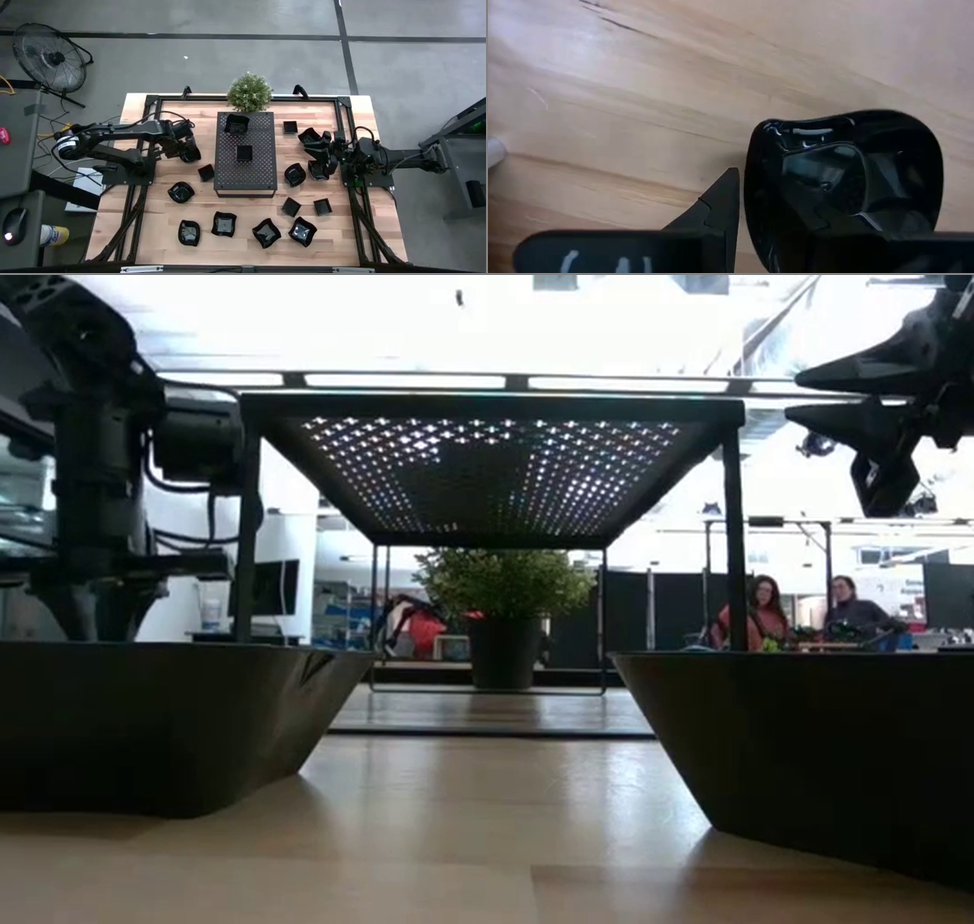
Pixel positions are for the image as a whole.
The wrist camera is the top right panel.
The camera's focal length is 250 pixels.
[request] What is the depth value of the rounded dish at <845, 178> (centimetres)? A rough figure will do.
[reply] 12 cm
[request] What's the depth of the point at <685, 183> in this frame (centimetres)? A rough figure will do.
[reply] 12 cm
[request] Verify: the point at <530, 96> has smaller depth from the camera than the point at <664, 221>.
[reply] Yes
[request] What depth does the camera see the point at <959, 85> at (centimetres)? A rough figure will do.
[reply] 11 cm
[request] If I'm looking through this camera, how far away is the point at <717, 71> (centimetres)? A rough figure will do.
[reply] 10 cm
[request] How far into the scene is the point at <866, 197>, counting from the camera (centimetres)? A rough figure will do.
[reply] 12 cm
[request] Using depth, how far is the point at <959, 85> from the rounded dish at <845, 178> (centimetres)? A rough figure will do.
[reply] 7 cm
